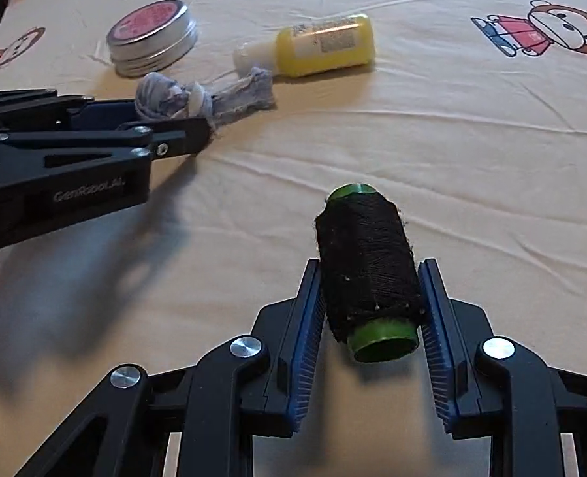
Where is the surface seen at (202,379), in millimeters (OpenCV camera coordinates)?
(-18, 27, 73)

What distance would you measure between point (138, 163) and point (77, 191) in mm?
24

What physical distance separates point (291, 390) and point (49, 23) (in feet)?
1.76

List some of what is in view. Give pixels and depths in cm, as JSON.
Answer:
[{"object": "cloth knot", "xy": [173, 98], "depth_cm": 19.2}, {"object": "green core", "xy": [384, 341], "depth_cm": 9.6}]

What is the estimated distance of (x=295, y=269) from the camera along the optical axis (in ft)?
0.50

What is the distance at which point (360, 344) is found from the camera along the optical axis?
99 millimetres

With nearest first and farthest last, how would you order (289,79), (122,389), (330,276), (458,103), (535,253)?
(122,389) → (330,276) → (535,253) → (458,103) → (289,79)

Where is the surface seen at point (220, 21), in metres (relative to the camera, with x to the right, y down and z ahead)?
(-0.064, -0.167, 0.281)

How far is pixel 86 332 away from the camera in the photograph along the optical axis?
0.499ft

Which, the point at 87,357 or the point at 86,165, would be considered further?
the point at 87,357

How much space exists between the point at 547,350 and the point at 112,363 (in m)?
0.16

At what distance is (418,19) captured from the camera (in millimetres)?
242

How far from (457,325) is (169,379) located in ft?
0.21

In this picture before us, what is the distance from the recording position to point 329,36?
0.20 meters

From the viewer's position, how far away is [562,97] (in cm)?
17.8

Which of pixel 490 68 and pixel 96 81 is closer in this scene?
pixel 490 68

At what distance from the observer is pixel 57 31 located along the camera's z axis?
366mm

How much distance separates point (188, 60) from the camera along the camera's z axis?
254 mm
